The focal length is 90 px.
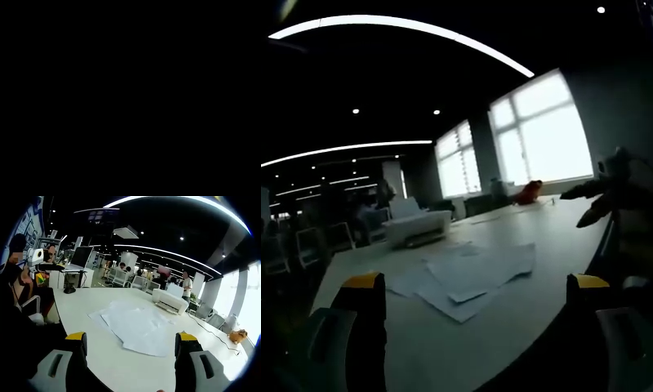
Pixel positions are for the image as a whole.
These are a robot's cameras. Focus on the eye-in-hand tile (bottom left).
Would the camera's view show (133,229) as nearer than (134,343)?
No

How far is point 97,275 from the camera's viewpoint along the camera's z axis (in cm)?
495.9

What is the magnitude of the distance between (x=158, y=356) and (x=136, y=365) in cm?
10.2

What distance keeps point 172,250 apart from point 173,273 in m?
1.966

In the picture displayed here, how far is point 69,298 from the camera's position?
1.432 feet

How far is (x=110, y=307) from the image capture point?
1.699 ft

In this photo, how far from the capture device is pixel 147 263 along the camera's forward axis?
541.5 cm

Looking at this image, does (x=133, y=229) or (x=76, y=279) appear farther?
(x=133, y=229)

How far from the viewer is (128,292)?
1.017 metres

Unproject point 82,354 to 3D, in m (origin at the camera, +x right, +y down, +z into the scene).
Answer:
(-0.047, 0.057, 0.059)

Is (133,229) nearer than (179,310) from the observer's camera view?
No

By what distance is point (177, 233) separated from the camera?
2203 millimetres

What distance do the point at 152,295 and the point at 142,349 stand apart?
71.9 centimetres

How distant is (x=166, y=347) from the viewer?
305 millimetres

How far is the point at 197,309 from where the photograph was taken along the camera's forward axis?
215.6 cm

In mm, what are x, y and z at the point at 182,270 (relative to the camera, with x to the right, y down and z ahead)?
(3509, -1666, 4955)

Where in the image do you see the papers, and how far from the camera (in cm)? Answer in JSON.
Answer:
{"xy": [136, 326], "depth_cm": 40.9}

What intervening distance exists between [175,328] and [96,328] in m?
0.486
